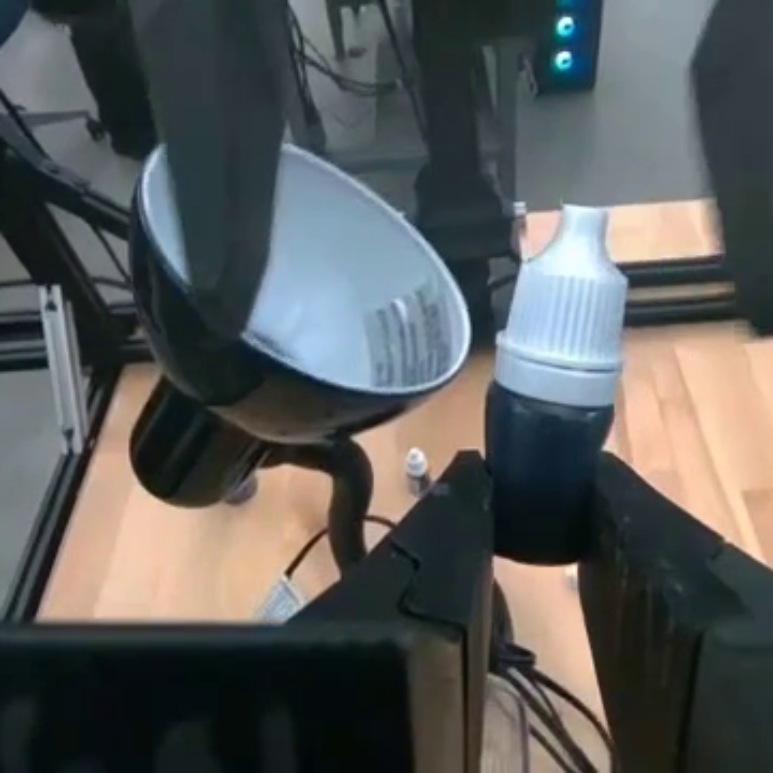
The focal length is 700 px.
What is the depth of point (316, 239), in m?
0.300
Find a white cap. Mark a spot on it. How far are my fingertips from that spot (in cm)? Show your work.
Where the fingertips would meet: at (525, 505), depth ≈ 10.9 cm
White cap: at (557, 366), depth ≈ 9.3 cm
Ahead = object depth − fingertip depth = 9.3 − 10.9 = -1.6 cm
Right of the fingertips ≈ 0.3 cm
Down from the fingertips ≈ -2.1 cm
Distance = √(ahead² + right² + down²) = √((-1.6)² + 0.3² + (-2.1)²) = 2.7 cm
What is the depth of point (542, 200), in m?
2.284
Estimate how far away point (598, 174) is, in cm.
234.9
